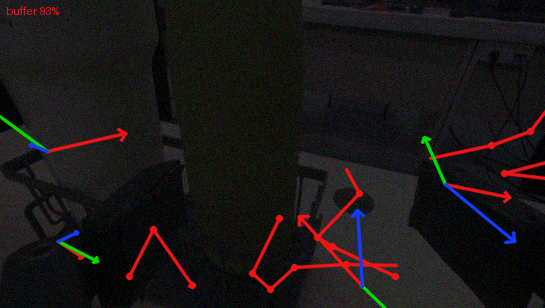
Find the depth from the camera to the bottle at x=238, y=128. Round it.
0.13 m
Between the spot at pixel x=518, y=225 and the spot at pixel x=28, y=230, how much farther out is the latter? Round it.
0.22 m
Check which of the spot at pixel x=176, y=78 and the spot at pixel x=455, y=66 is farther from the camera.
The spot at pixel x=455, y=66
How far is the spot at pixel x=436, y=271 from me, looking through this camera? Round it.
0.27 m
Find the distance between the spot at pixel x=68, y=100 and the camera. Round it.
0.15 m
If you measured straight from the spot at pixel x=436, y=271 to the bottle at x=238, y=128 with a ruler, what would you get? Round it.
0.25 m
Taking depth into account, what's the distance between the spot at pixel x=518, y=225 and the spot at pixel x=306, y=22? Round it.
1.46 m
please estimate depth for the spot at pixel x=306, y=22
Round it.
1.36 m
